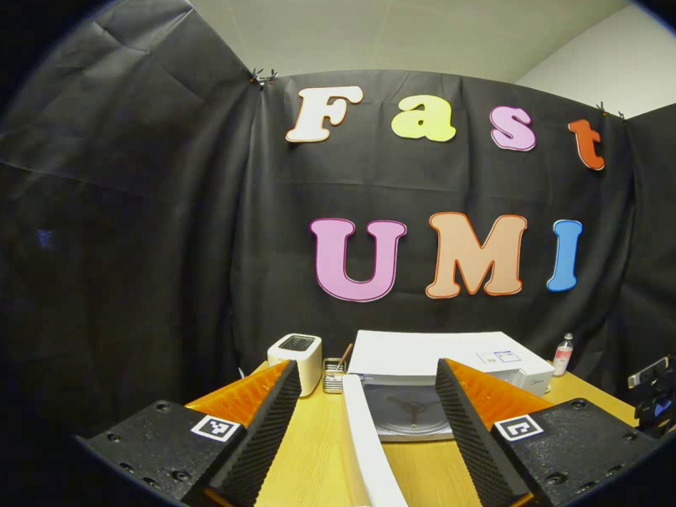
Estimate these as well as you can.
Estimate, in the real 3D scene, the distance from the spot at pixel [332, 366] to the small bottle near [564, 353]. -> Roughly 0.741 meters
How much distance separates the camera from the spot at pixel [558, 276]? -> Roughly 0.706 meters
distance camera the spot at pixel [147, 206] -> Roughly 0.554 meters
